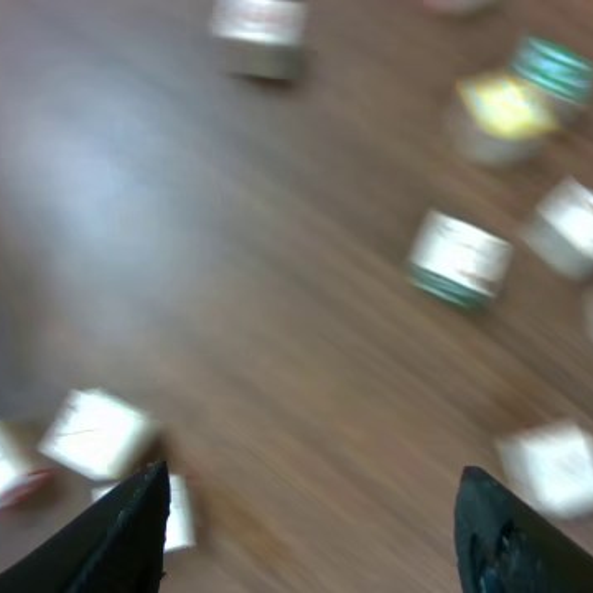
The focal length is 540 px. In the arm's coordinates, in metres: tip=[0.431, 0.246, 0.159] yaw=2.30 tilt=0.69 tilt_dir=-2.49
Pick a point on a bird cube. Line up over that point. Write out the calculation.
Bird cube: pixel (99, 435)
Going straight down, the gripper lands at: (289, 457)
Error right in the image ≈ -0.081 m
Error up in the image ≈ 0.009 m
Image right, in the arm's axes = (cos(yaw), sin(yaw)) = (cos(2.30), sin(2.30)) = (-0.666, 0.746)
Image up, in the arm's axes = (-sin(yaw), cos(yaw)) = (-0.746, -0.666)
Move = error right * image right + error up * image up = -0.081 * (-0.666, 0.746) + 0.009 * (-0.746, -0.666) = (0.047, -0.066) m
Goal = tip + move = (0.431, 0.246) + (0.047, -0.066) = (0.478, 0.180) m
Length of the move = sqrt(0.047^2 + (-0.066)^2) = 0.081 m
Lined up before moving (within 0.02 m)? 0.081 >= 0.02, so no
